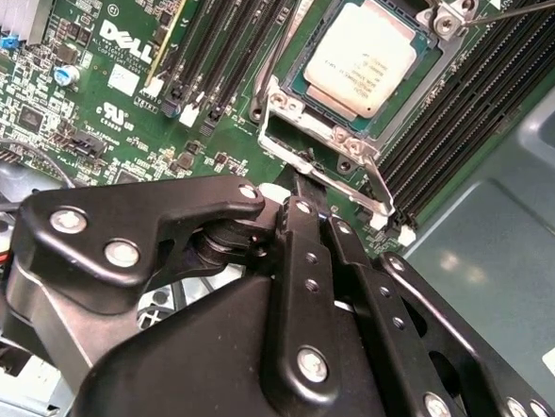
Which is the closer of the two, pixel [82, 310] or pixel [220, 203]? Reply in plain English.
pixel [82, 310]
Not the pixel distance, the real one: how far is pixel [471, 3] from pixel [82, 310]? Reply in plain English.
Approximately 19.6 centimeters.
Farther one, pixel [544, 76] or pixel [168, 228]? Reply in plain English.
It's pixel [544, 76].
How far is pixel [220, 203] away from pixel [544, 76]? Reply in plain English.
~17.8 centimeters
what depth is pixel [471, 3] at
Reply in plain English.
Approximately 16.9 centimeters.
